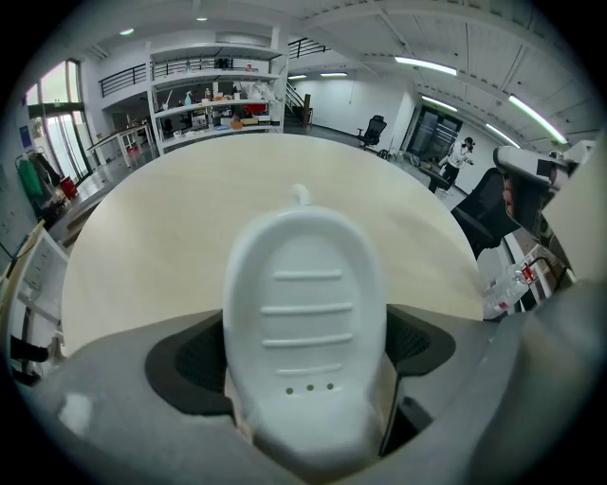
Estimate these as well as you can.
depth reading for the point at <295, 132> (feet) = 13.3
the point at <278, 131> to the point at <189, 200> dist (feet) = 8.9
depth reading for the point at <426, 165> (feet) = 13.8
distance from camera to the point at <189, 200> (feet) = 0.7
